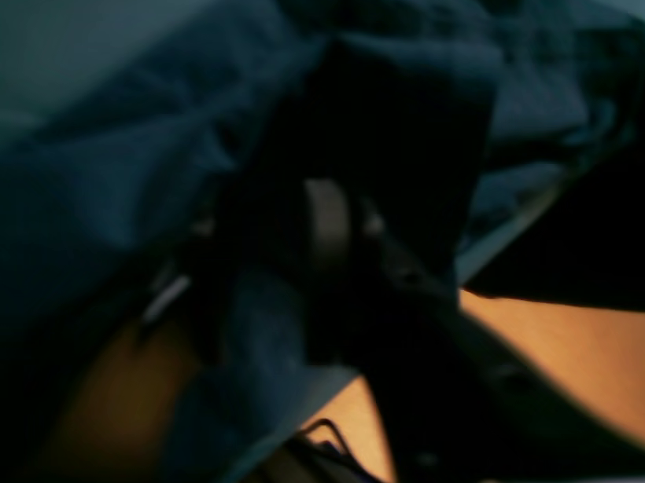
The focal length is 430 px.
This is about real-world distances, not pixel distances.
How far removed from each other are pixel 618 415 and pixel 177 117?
173.5 centimetres

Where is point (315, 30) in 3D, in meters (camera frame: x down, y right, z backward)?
(-0.096, -0.004, -0.196)

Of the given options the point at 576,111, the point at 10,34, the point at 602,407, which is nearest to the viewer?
the point at 10,34

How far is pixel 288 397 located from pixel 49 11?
0.17m

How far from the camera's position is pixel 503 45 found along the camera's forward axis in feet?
0.74

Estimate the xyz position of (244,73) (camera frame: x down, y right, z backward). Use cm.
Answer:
(-7.3, -3.4, -18.5)

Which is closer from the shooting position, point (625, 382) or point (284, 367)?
point (284, 367)

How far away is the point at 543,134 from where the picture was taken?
235 millimetres

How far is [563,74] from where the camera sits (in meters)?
0.24

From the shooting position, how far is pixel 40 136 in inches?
6.09

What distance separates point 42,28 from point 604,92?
0.28 m

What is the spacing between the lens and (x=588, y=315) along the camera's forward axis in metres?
1.41

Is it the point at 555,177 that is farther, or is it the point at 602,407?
the point at 602,407

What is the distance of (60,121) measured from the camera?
15.8cm

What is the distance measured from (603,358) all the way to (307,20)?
62.69 inches

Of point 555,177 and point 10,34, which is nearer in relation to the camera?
point 10,34

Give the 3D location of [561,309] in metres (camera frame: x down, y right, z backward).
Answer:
(0.206, 0.717, -1.359)

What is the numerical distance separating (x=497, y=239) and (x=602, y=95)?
99 millimetres

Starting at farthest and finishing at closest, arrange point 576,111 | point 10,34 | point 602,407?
1. point 602,407
2. point 576,111
3. point 10,34

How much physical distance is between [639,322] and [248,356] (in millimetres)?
1742

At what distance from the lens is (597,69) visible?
9.87 inches

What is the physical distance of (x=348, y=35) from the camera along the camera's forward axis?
0.19 meters

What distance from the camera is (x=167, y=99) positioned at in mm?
174
